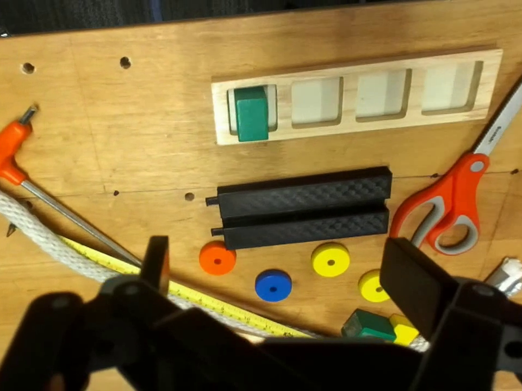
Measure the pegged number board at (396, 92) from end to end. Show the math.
Real size ≈ 21.4 cm
Edge pixels: (214, 111), (495, 82)
Size in pixels = √((495 - 214)² + (111 - 82)²) = 282 px
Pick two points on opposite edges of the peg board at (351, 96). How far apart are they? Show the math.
Real size ≈ 21.4 cm
Edge pixels: (213, 111), (495, 82)
Size in pixels = √((495 - 213)² + (111 - 82)²) = 283 px
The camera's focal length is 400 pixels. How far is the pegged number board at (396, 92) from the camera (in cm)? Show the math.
Depth = focal length · real size / size in pixels = 400 · 21.4 / 282 = 30.4 cm
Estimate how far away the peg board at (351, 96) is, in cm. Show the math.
Depth = focal length · real size / size in pixels = 400 · 21.4 / 283 = 30.2 cm
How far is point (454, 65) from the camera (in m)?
0.31
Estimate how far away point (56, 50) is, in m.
0.32
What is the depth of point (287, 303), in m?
0.44
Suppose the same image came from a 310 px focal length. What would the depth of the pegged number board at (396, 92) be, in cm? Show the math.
Depth = focal length · real size / size in pixels = 310 · 21.4 / 282 = 23.5 cm
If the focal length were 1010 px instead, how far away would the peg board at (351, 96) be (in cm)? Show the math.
Depth = focal length · real size / size in pixels = 1010 · 21.4 / 283 = 76.4 cm
